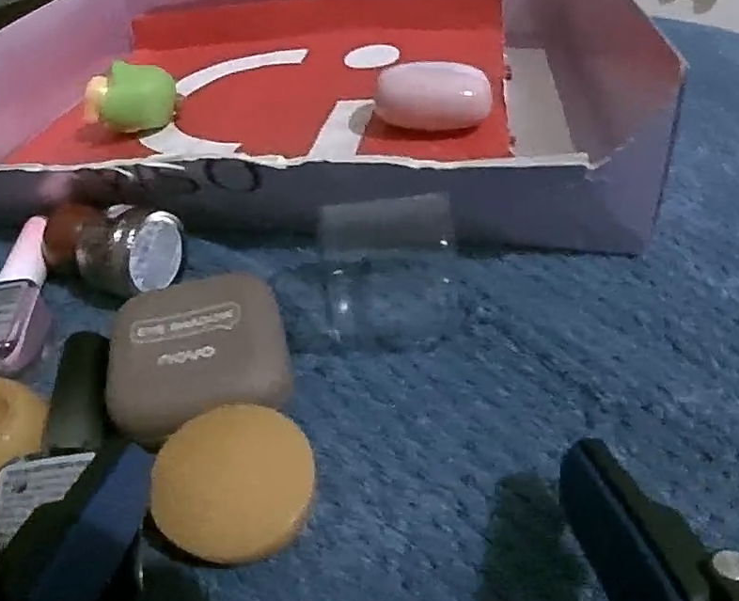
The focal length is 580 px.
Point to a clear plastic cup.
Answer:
(384,276)

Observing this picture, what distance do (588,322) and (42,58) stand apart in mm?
323

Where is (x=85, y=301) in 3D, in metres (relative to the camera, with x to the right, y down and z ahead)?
(-0.097, 0.001, 0.181)

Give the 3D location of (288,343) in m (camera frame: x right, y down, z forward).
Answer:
(-0.023, 0.012, 0.162)

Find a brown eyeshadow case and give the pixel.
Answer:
(200, 356)

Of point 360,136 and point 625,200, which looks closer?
point 625,200

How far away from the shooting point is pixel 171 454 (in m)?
0.119

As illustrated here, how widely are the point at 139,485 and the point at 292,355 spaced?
0.213 feet

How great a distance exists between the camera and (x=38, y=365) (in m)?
0.159

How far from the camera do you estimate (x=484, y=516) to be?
0.122m

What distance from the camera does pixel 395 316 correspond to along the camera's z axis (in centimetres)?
16.6

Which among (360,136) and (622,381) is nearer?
(622,381)

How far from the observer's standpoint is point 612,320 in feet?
0.528

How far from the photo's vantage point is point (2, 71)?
254 mm

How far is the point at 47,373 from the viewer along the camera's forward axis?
0.519 feet

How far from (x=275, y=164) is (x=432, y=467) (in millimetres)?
95

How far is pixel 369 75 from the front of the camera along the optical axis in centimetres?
30.1

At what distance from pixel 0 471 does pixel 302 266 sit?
11.1 cm

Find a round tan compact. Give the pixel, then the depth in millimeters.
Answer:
(233, 483), 110 millimeters

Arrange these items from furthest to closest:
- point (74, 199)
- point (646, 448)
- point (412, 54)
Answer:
point (412, 54) → point (74, 199) → point (646, 448)
